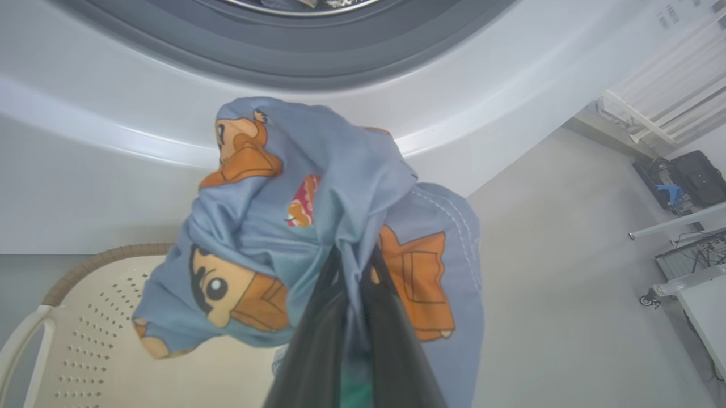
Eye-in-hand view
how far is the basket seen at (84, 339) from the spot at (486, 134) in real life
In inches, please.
17 inches

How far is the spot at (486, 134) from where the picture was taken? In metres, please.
0.26 metres

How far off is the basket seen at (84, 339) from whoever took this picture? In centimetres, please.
24 centimetres

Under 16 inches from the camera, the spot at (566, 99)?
yep

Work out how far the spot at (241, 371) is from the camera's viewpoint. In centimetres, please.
36 centimetres

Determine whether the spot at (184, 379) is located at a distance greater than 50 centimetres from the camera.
nope

